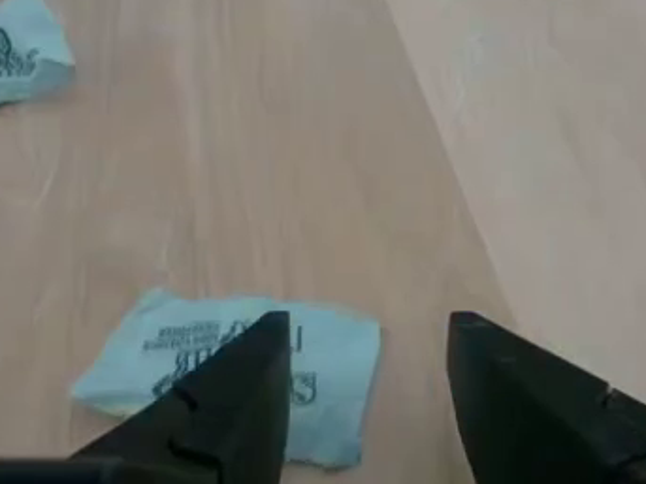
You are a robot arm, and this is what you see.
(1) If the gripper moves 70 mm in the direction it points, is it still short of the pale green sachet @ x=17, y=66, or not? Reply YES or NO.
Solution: YES.
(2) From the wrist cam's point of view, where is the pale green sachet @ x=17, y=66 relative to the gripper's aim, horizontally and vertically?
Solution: 101 mm left, 38 mm up.
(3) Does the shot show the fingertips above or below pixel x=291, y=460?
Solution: Above.
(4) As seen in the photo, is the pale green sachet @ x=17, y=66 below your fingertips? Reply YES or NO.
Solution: NO.
